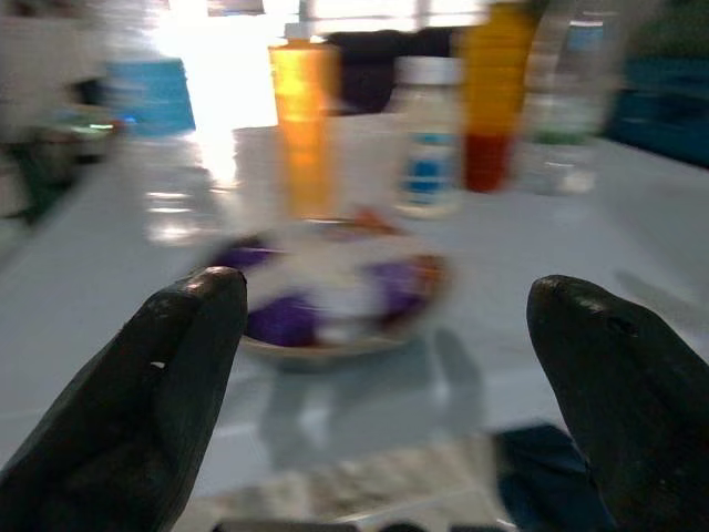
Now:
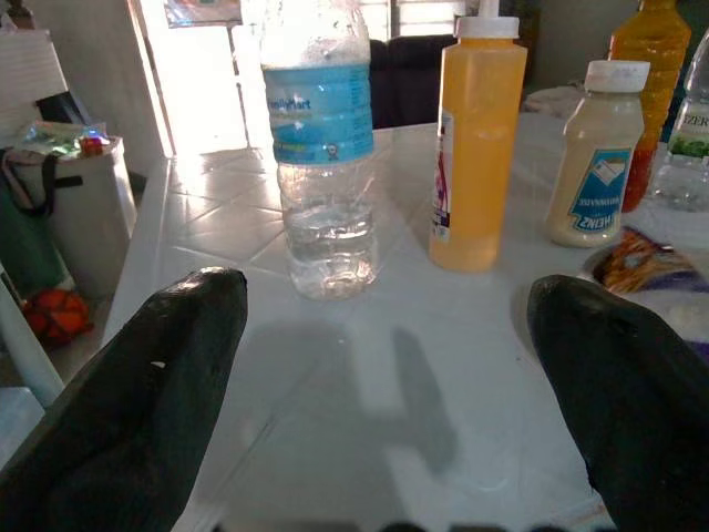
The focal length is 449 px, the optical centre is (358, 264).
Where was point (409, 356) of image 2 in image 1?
hidden
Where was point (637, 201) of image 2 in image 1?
[495, 183]
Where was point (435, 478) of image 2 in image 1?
hidden
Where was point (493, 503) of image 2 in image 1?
hidden
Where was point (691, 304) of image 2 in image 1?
[398, 249]
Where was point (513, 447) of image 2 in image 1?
hidden
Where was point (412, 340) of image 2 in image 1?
hidden
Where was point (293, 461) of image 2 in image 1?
[77, 340]
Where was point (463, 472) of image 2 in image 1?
hidden
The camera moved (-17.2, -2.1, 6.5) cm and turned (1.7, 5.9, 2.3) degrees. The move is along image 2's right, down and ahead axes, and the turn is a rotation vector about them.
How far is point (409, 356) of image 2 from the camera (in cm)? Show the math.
Match in image 1: hidden, so can't triangulate
Estimated depth: about 24.8 cm
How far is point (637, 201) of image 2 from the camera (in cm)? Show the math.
Match in image 1: (495, 183)
Lens distortion: small
Corrected for the turn = (495, 183) rotated by (-1.7, -5.9, -2.3) degrees = (442, 194)
Disparity in x = 442 - 637 = -195 px
Pixels from centre = 442 - 358 = 84 px
Depth = (focal length * move right - pixels from centre * move ahead) / disparity = (449 * (-17.2) - 84 * 6.5) / (-195) = (-7722.8 - 546) / (-195) = -8268.8 / (-195) = 42.4 cm
